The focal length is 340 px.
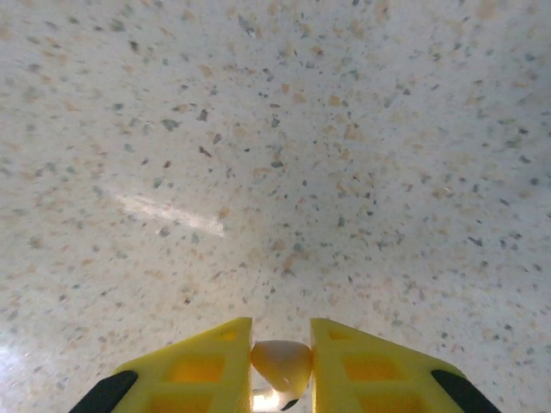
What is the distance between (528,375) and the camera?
0.401 feet

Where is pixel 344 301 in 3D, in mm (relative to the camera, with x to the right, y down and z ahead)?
(23, 31, 114)

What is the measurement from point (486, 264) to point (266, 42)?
93 mm

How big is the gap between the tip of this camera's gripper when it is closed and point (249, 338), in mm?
18

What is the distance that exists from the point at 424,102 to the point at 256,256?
66 mm

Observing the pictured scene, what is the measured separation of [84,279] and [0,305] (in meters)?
0.038

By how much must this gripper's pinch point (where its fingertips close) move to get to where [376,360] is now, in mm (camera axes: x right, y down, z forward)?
(20, -3, -23)

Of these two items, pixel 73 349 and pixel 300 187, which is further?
pixel 73 349

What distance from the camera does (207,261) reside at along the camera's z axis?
0.111 m

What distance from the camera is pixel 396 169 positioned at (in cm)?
9.5

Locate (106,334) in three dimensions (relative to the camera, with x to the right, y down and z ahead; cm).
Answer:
(-6.5, 4.7, 12.7)

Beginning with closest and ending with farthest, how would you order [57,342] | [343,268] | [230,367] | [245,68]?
[230,367] < [245,68] < [343,268] < [57,342]

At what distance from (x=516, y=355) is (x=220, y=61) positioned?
0.454 feet

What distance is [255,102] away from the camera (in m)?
0.090

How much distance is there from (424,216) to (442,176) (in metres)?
0.013

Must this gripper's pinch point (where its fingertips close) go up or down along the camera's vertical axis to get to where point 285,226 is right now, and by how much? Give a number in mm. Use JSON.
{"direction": "up", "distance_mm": 29}

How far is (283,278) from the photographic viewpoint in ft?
0.367

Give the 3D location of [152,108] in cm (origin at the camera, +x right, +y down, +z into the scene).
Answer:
(-3.4, -2.8, 9.2)

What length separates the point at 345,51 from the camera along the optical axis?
0.084 meters

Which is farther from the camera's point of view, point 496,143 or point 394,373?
point 496,143

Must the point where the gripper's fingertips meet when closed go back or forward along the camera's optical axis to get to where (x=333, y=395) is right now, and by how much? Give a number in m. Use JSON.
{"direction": "back", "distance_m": 0.037}

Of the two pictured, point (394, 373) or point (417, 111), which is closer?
point (394, 373)

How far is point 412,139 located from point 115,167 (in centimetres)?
8.6

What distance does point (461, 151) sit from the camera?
0.092m

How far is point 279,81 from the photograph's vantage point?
0.287 ft

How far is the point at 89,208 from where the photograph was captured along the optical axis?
0.106 m

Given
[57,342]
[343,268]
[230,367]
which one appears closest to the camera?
[230,367]
